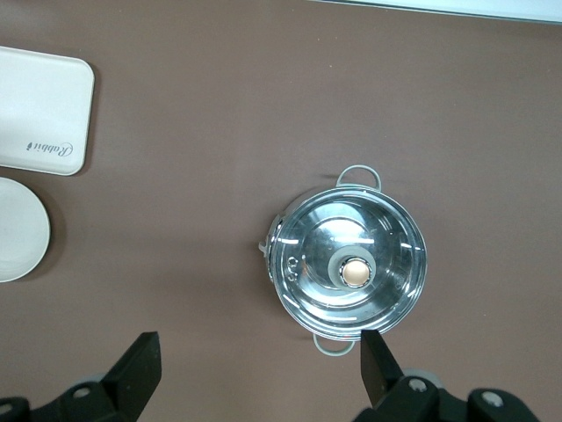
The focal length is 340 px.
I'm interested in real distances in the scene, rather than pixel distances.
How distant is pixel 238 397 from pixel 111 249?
387 millimetres

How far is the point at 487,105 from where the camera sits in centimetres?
64.7

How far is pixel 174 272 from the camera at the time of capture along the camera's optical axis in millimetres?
661

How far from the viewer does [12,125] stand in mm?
643

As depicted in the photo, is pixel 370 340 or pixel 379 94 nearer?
pixel 370 340

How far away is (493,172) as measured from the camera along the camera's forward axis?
654 mm

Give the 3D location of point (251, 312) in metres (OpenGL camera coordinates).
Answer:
(-0.062, -0.196, -0.666)

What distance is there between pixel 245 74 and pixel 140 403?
2.015 feet

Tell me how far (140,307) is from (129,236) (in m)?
0.140

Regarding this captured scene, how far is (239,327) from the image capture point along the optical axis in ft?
2.189

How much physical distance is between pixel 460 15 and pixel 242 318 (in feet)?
2.351

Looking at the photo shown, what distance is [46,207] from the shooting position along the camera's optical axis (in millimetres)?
654

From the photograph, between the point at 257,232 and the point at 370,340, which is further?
the point at 257,232

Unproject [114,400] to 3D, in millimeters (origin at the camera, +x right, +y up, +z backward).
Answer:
(-56, -62, -111)

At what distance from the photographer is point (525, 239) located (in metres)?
0.661

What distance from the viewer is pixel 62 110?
641mm

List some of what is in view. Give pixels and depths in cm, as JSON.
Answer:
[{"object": "plate", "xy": [18, 229], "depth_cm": 64.8}]
